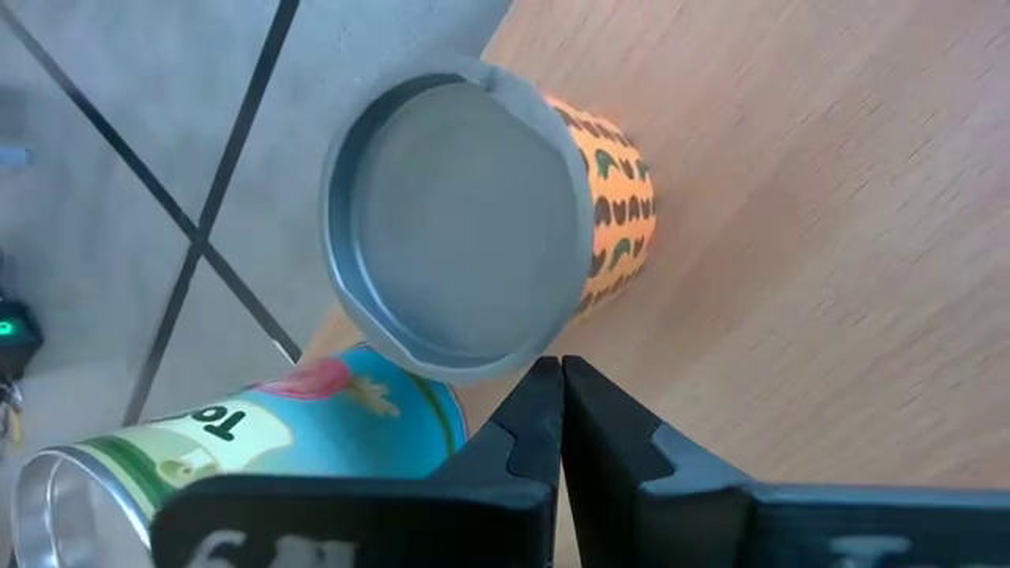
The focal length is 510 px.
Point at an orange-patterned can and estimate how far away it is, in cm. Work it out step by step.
Position in the image: (490, 199)
Edge pixels: (408, 368), (541, 94)
Span in pixels = sqrt((541 - 408)^2 + (368 - 94)^2) = 305 px
Actual span: about 6.2 cm
Distance from the camera = focal length * actual span / span in pixels = 510 * 6.2 / 305 = 10.4 cm
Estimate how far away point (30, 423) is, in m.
2.859
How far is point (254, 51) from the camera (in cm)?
156.5
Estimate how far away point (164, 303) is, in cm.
202.8
